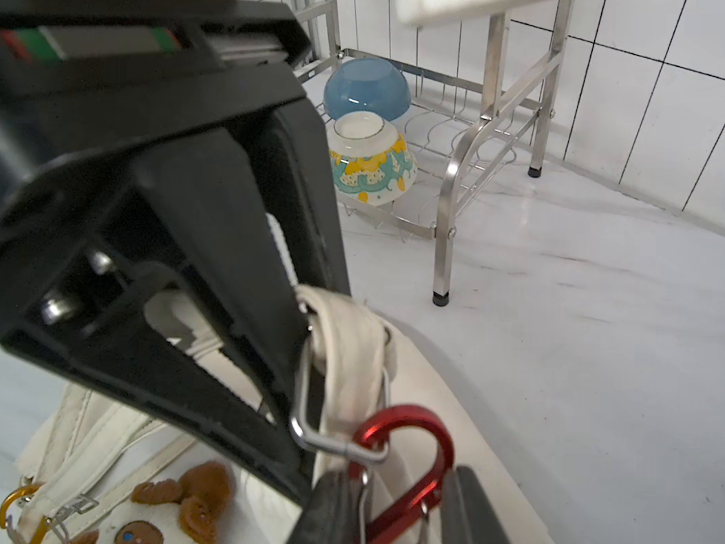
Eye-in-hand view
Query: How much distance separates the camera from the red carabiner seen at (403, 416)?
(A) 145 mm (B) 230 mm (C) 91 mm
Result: C
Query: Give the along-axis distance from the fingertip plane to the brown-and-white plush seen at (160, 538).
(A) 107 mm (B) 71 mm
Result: A
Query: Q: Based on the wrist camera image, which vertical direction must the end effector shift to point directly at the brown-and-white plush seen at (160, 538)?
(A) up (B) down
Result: B
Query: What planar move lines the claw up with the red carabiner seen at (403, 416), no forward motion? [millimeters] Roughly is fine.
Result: 1 mm to the right, 16 mm up
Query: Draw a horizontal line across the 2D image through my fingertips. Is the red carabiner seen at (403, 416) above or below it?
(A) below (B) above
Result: B
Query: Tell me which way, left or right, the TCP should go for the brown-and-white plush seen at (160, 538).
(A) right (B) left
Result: B
